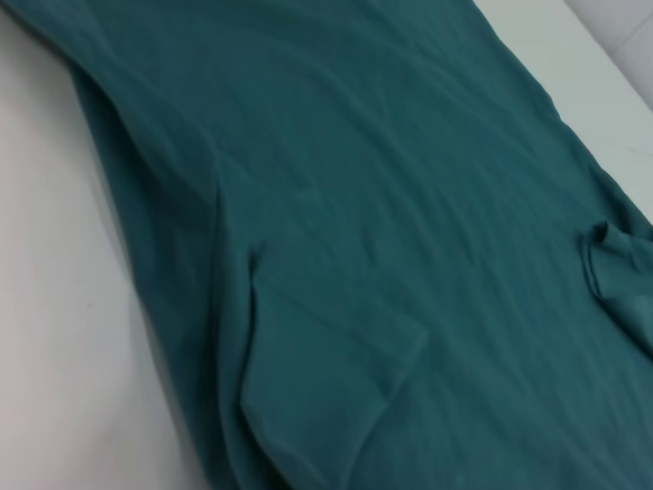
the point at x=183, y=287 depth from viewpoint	25.2 cm
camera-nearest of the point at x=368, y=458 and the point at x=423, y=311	the point at x=368, y=458
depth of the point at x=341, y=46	47.0 cm
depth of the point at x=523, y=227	45.7 cm
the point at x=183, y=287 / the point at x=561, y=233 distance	31.9 cm
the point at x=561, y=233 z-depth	48.4 cm
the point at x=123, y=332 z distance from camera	23.9 cm
